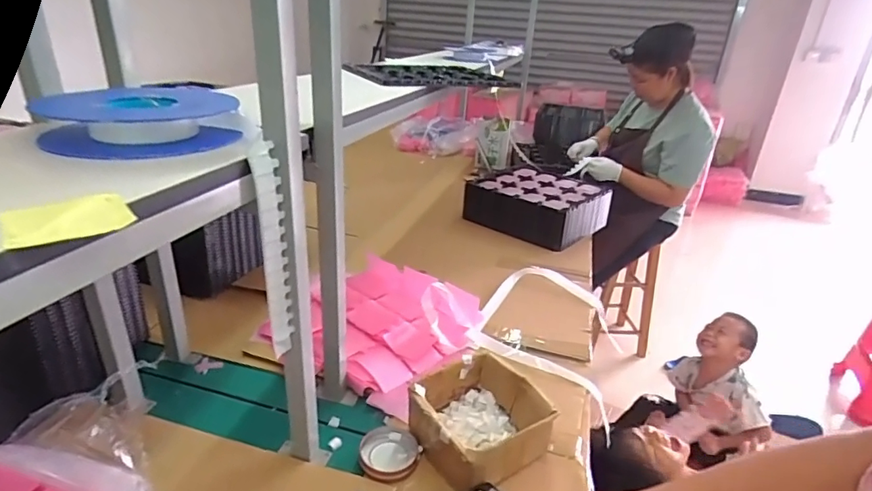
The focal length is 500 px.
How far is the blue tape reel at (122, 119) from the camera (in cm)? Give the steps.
Endpoints: (38, 136), (244, 125)
Real size ≈ 23.6 cm
Apparent size = √((244 - 38)² + (136 - 125)²) = 206 px
Depth = focal length · real size / apparent size = 500 · 23.6 / 206 = 57.3 cm
